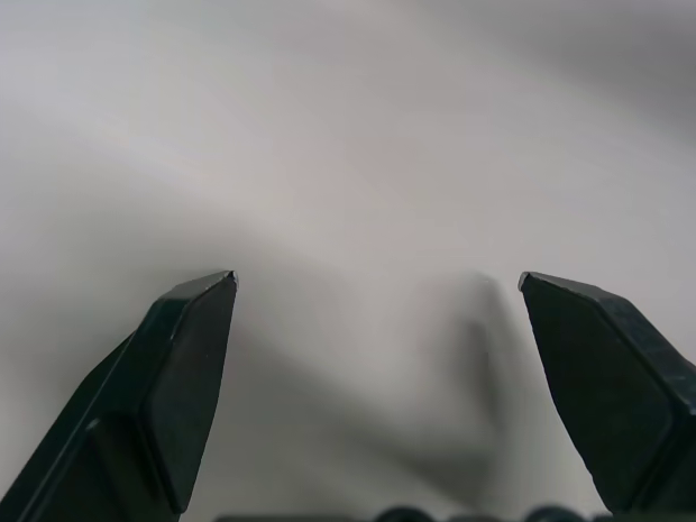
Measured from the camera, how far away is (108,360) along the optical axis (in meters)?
0.064

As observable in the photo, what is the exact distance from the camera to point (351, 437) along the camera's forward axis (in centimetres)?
9.1

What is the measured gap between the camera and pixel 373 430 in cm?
9.3

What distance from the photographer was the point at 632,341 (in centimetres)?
6.7

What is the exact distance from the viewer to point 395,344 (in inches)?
4.10

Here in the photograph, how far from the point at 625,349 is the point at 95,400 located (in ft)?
0.252

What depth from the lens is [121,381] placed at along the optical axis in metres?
0.061

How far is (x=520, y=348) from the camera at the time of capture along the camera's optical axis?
0.106 m

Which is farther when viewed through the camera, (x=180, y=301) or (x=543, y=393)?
(x=543, y=393)

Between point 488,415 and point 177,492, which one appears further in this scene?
point 488,415

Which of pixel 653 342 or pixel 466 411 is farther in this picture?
pixel 466 411

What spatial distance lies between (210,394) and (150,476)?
18 millimetres

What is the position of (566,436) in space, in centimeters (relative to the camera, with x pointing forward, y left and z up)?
(9.5, -4.7, -3.8)

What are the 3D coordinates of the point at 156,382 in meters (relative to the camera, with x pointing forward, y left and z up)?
(0.061, 0.027, -0.017)

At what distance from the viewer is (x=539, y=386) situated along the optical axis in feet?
0.332

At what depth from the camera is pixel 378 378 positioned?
0.326ft

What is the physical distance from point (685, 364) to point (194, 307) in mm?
75

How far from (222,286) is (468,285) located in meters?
0.061

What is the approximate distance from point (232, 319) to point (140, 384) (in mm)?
39

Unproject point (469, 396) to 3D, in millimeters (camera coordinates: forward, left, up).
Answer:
(99, -27, -31)

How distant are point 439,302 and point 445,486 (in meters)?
0.041
